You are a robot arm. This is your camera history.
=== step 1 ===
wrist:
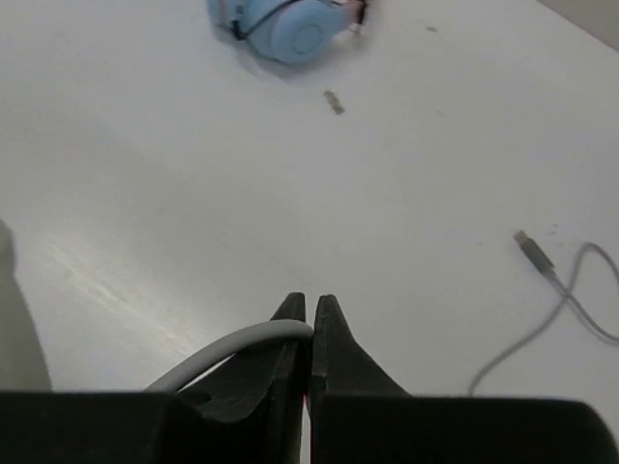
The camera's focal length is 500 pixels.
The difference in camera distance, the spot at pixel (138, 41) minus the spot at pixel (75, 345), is 11.9 cm.
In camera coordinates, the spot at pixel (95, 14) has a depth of 51.7 cm.
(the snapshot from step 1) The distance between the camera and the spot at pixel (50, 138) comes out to 45.7 cm.
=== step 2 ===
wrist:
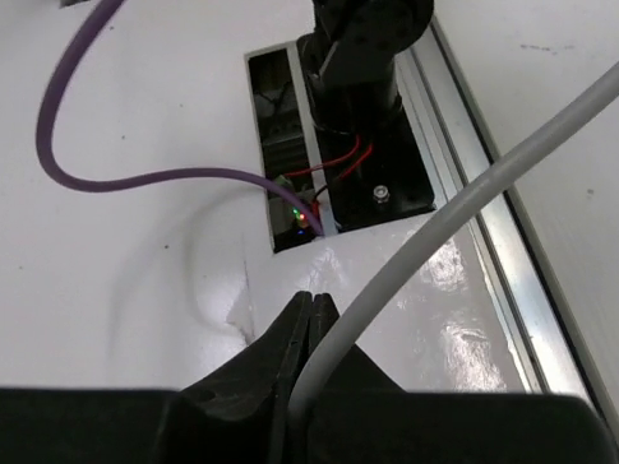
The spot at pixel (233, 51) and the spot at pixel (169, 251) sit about 20.0 cm from each other.
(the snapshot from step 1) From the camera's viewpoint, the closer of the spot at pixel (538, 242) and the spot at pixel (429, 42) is the spot at pixel (538, 242).
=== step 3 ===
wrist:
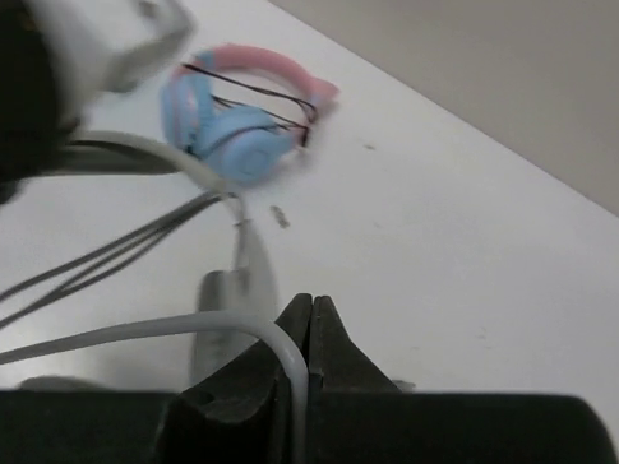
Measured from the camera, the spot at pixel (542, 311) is 57.1 cm away.
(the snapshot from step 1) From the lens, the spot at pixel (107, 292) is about 41.1 cm away.
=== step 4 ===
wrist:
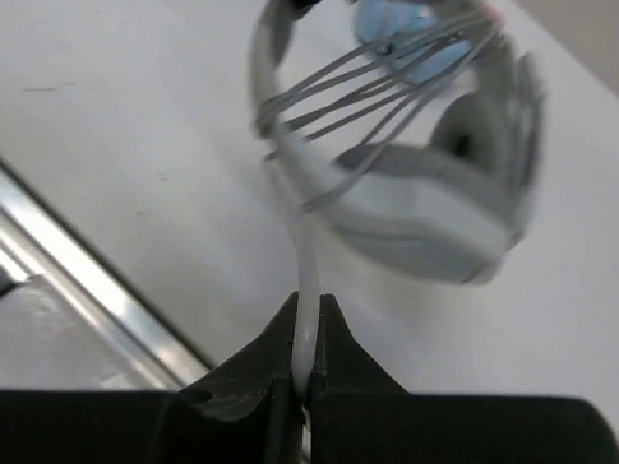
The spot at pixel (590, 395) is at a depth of 48.7 cm.
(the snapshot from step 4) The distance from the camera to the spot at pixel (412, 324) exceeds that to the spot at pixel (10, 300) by 10.2 cm.
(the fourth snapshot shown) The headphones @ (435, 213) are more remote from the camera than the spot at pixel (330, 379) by 18.3 cm.
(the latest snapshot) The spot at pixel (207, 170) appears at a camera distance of 45.5 cm.
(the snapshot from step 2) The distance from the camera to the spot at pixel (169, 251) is 36.3 cm.
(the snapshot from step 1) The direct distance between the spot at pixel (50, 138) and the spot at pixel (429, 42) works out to 40.8 cm.
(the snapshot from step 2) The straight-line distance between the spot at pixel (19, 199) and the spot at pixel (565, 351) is 41.8 cm.
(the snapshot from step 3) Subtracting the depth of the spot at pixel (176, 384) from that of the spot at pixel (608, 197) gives 21.8 cm.
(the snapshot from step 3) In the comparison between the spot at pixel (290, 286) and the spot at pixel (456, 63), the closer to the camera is the spot at pixel (290, 286).
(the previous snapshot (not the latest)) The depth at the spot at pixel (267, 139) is 53.3 cm.
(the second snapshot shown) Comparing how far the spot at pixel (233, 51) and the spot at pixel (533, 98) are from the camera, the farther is the spot at pixel (233, 51).
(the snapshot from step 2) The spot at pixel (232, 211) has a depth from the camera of 36.9 cm.
